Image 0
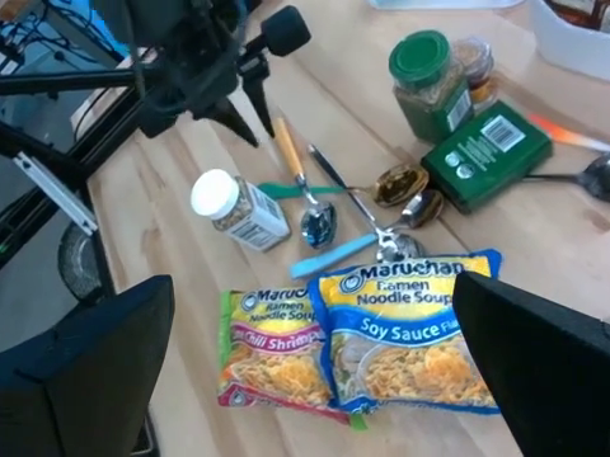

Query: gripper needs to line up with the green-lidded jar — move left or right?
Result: Right
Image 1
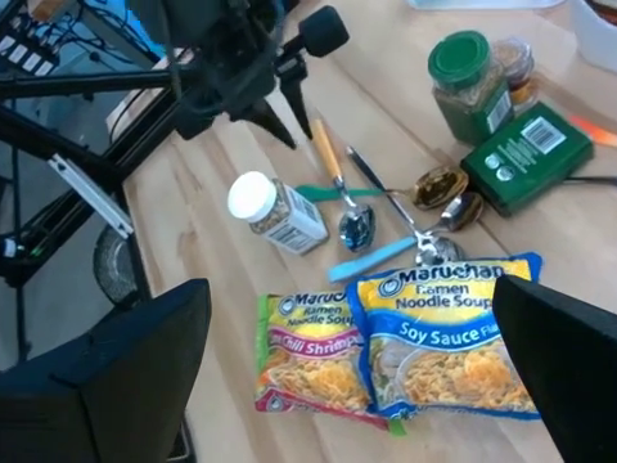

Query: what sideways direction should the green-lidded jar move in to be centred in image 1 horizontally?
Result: Left
